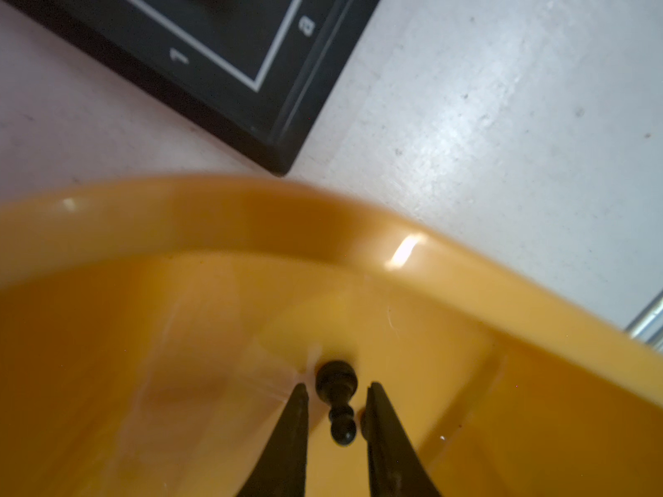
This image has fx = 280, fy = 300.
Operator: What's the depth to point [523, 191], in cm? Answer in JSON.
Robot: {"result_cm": 9.6}
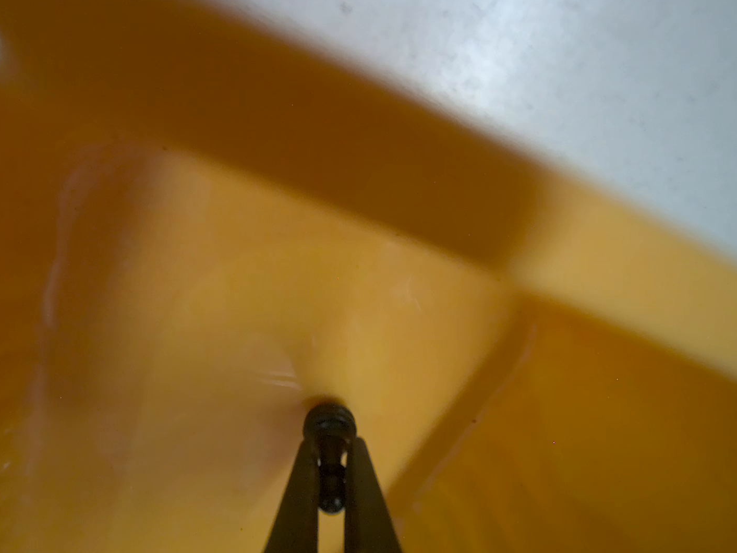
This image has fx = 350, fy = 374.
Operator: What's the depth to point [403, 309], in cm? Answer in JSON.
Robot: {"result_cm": 9.7}
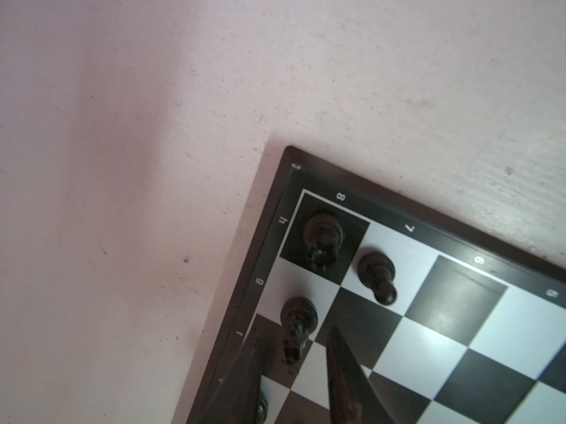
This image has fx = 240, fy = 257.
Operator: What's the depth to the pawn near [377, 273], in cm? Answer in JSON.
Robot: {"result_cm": 9.5}
